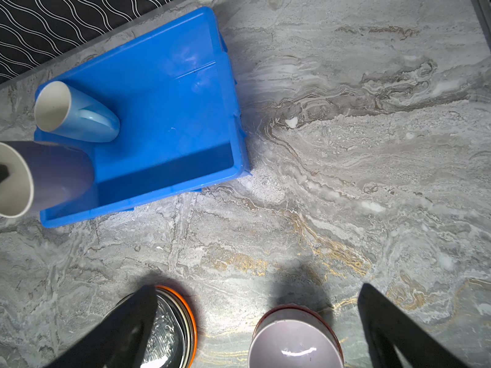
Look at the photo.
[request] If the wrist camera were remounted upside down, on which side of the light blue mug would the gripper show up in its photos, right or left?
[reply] Left
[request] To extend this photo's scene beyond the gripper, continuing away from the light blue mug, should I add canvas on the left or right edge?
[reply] Right
